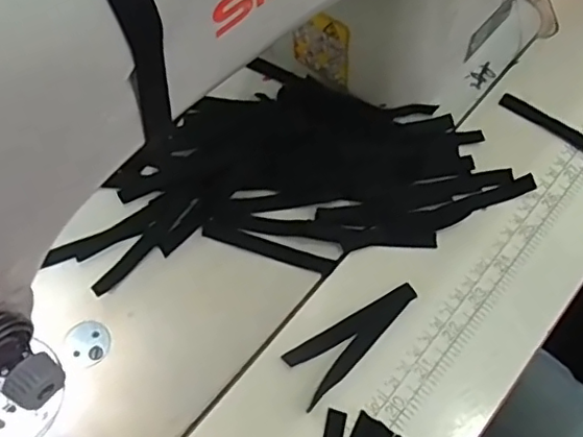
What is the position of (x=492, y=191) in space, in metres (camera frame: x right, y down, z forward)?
(0.121, -0.016, 0.363)

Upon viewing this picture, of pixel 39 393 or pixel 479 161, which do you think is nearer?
pixel 39 393

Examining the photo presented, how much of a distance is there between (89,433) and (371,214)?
7.51 inches

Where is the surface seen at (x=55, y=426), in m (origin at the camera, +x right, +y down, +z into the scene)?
(-0.118, 0.104, 0.316)

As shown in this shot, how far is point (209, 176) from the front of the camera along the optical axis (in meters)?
0.372

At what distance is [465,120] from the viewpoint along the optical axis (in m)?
0.385

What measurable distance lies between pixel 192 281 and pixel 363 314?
9.7 centimetres

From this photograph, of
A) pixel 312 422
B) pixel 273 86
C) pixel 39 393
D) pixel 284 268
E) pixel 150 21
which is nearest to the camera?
pixel 150 21

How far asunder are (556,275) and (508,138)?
21.2 centimetres

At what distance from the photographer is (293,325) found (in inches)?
13.14

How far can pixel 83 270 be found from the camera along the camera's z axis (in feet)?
1.150

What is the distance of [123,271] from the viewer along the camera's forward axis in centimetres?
35.2

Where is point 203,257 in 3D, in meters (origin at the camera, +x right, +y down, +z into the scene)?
(-0.050, 0.022, 0.354)

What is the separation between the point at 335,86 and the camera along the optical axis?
0.387m

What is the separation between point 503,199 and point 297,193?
0.402 ft

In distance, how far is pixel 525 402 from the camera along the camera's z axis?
1.670 feet

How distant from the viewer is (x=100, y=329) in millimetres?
339

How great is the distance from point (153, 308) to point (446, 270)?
0.164m

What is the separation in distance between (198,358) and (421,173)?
0.168 m

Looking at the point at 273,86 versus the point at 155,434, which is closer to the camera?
the point at 155,434

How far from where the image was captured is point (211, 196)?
367 millimetres

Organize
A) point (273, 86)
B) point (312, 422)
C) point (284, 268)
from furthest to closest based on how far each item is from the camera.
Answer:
point (273, 86)
point (284, 268)
point (312, 422)

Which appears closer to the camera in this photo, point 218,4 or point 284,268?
point 218,4
